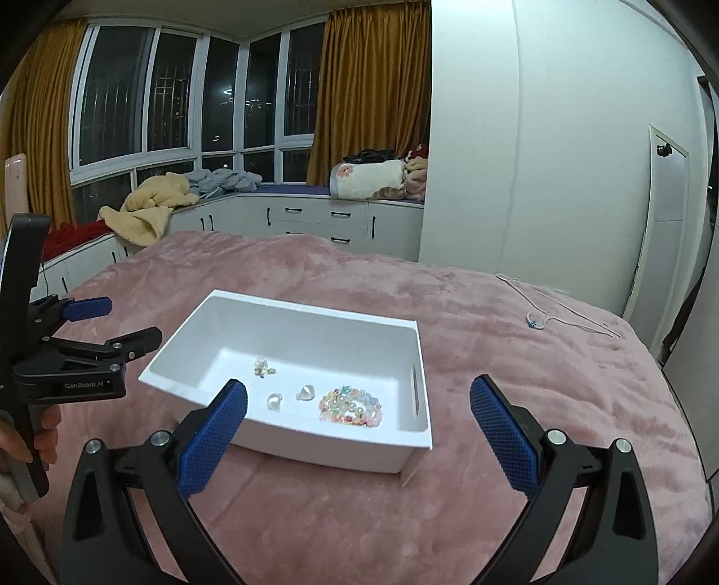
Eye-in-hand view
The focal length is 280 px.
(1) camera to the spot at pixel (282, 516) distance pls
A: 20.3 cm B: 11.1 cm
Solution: A: 20.3 cm
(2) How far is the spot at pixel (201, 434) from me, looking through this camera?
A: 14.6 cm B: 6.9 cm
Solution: B: 6.9 cm
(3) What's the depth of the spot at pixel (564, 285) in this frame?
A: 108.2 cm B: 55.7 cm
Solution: A: 108.2 cm
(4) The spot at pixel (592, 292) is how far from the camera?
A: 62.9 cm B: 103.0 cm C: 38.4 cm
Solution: B: 103.0 cm
